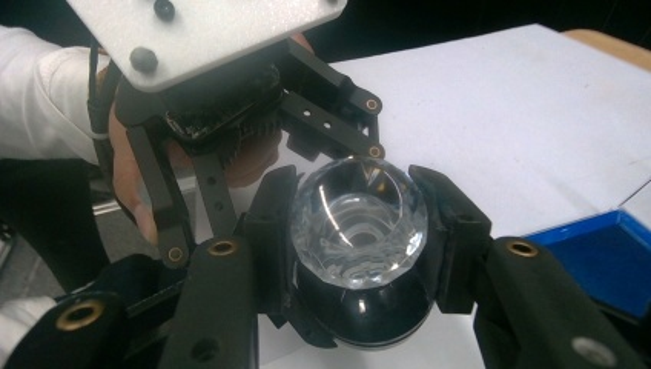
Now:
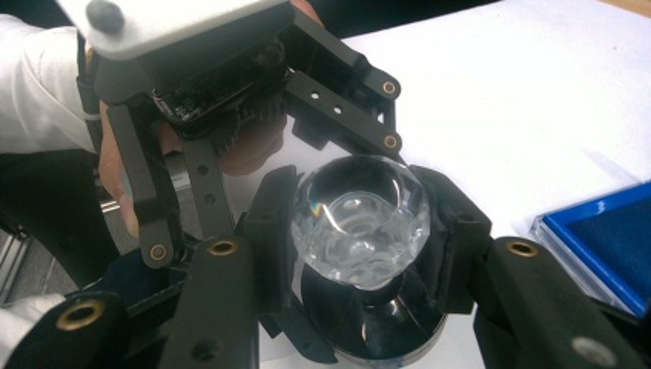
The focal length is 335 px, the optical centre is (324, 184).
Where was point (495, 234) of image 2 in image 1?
hidden
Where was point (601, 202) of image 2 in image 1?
[564, 229]
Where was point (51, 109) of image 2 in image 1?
[58, 123]
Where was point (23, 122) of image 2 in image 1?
[29, 132]
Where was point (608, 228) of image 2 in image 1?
[567, 254]
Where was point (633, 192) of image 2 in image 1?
[590, 223]
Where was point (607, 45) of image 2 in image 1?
[579, 82]
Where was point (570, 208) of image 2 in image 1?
[534, 235]
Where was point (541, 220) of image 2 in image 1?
hidden
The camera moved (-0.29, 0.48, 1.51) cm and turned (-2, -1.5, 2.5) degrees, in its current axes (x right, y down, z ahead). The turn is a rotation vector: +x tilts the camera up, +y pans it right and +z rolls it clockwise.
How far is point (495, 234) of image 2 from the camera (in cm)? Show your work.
Match in image 1: hidden, so can't triangulate
Estimated depth ≈ 19.8 cm
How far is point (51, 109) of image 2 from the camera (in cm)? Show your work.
Match in image 1: (58, 123)
Lens distortion: small
With the camera's turn undone = (58, 123) rotated by (2, 1.5, -2.5) degrees = (68, 124)
Shift in x = 68 - 51 = 17 px
Pixels from centre = 68 - 324 = -256 px
Depth = (focal length · move right - pixels from centre · move ahead) / shift = (335 · (-0.29) - (-256) · 1.51) / 17 = (-97.15 - (-386.56)) / 17 = 289.41 / 17 = 17.0 cm
